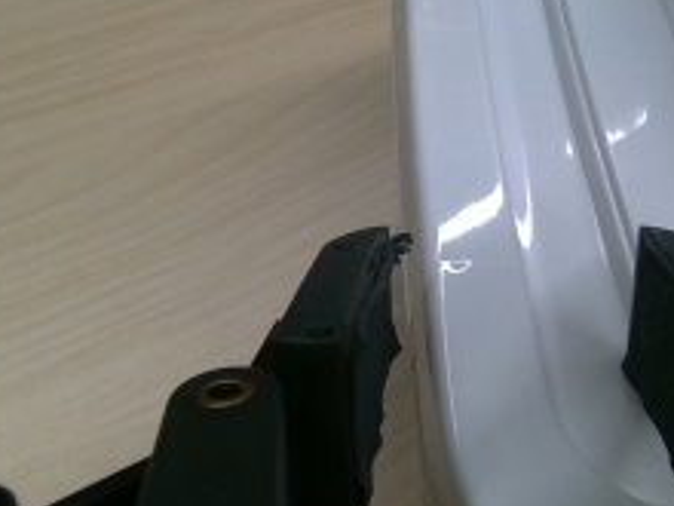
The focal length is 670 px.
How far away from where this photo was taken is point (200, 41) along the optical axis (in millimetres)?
337

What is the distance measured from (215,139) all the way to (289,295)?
3.35 inches

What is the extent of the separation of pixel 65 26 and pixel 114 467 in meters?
0.216

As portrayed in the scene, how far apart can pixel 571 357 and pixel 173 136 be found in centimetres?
24.0

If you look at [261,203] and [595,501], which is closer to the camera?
[595,501]

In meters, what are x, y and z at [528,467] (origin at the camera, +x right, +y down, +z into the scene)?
(0.025, 0.028, 0.084)

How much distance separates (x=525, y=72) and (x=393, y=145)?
0.545ft

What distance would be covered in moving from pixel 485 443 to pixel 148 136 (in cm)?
24.6

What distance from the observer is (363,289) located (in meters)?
0.087

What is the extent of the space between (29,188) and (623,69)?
0.228m

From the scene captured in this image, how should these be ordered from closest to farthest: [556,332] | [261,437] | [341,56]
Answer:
1. [261,437]
2. [556,332]
3. [341,56]

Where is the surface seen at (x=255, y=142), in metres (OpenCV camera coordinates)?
(-0.033, -0.048, 0.301)

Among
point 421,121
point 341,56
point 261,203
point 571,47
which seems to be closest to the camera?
point 421,121

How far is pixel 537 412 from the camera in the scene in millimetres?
88

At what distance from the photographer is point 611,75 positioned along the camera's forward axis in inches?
5.64

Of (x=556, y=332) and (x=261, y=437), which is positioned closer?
(x=261, y=437)

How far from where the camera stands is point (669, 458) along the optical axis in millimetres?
80

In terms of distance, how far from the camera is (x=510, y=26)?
0.149 meters

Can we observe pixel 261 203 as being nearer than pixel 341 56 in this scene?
Yes

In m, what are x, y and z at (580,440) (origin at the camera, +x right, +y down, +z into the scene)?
(0.033, 0.026, 0.087)

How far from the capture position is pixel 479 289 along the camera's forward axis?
3.84 inches

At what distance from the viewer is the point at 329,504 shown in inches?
3.13

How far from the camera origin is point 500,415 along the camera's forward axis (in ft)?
0.288
